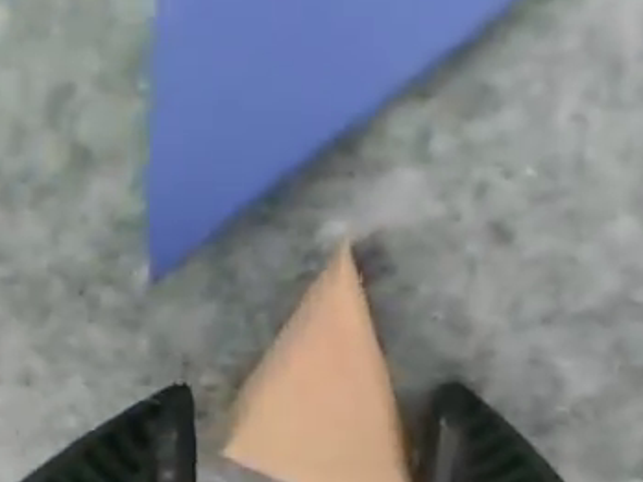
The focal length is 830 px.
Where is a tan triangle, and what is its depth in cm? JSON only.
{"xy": [318, 429], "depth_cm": 11.4}
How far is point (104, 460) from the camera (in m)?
0.107
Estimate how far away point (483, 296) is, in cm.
11.2
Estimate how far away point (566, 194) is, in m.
0.105
